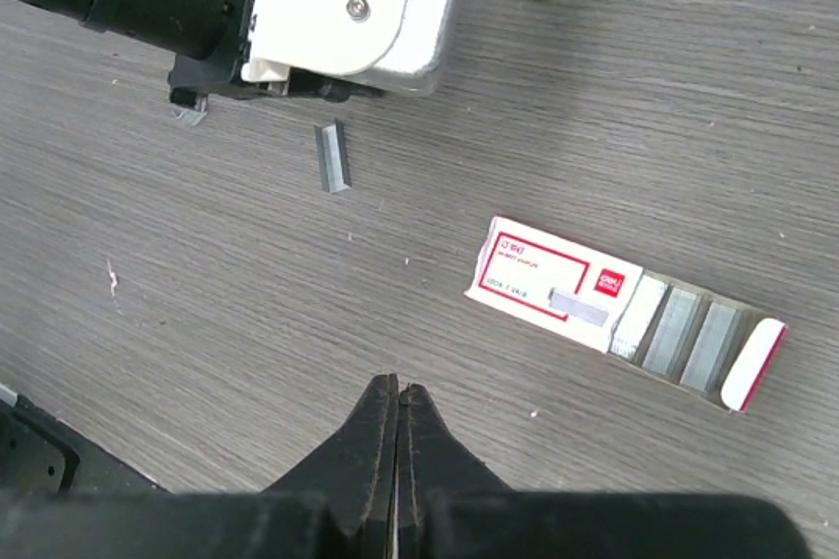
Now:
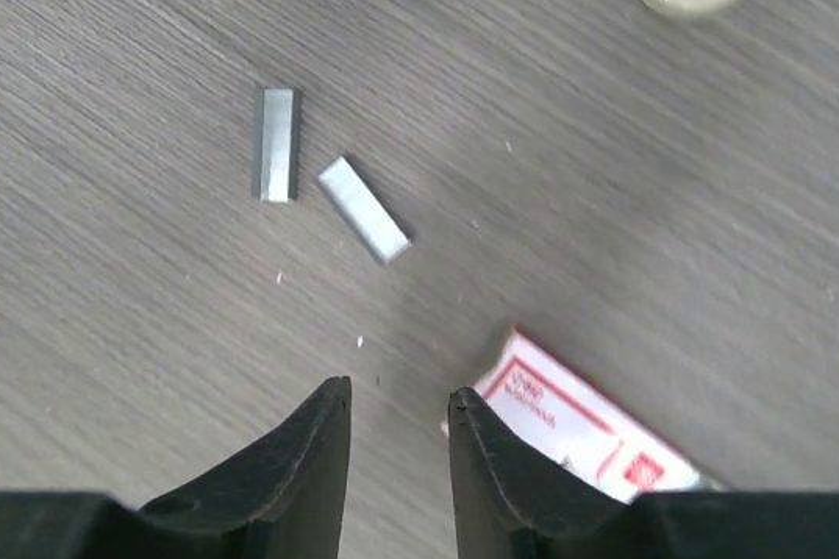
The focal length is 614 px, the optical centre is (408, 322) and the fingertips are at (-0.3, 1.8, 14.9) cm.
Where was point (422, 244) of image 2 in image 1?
[431, 186]
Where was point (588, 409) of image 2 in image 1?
[558, 250]
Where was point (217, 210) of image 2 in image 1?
[306, 208]
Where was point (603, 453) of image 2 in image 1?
[577, 276]
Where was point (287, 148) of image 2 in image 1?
[338, 157]
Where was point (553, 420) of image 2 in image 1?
[536, 264]
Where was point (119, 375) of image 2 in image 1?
[266, 332]
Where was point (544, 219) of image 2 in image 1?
[502, 144]
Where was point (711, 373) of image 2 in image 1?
[646, 206]
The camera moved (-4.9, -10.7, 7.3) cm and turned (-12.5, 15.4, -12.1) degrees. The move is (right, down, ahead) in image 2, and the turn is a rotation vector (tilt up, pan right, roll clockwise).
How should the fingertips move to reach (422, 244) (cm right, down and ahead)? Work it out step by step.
Same point in image 1: (431, 186)
Lens distortion: small
Without the rotation = (431, 186) rotated by (12.5, -15.4, 12.1) degrees = (306, 22)
Parallax in y = 22 - 244 = -222 px
Pixels from centre = 22 - 322 = -300 px
Depth = (focal length × move down - pixels from centre × move ahead) / parallax = (614 × (-10.7) - (-300) × 7.3) / (-222) = (-6569.8 - (-2190)) / (-222) = -4379.8 / (-222) = 19.7 cm
Right of the camera = (x - centre x) × depth / focal length = (422 - 408) × 19.7 / 614 = 0.4 cm
Down from the camera = (y - centre y) × depth / focal length = (244 - 322) × 19.7 / 614 = -2.5 cm
From the fingertips = (right, down, depth) - fingertips = (0.4, -2.5, 19.7) - (-0.3, 1.8, 14.9) = (0.7, -4.3, 4.8) cm
Between the fingers? no
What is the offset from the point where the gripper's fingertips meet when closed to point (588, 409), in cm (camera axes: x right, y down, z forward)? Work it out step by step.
Same point in image 1: (558, 250)
Lens distortion: small
Without the rotation = (558, 250) rotated by (12.5, -15.4, 12.1) degrees = (420, 130)
Parallax in y = 130 - 409 = -279 px
Pixels from centre = 130 - 322 = -192 px
Depth = (focal length × move down - pixels from centre × move ahead) / parallax = (614 × (-10.7) - (-192) × 7.3) / (-279) = (-6569.8 - (-1401.6)) / (-279) = -5168.2 / (-279) = 18.5 cm
Right of the camera = (x - centre x) × depth / focal length = (588 - 408) × 18.5 / 614 = 5.4 cm
Down from the camera = (y - centre y) × depth / focal length = (409 - 322) × 18.5 / 614 = 2.6 cm
From the fingertips = (right, down, depth) - fingertips = (5.4, 2.6, 18.5) - (-0.3, 1.8, 14.9) = (5.7, 0.8, 3.6) cm
Between the fingers? no
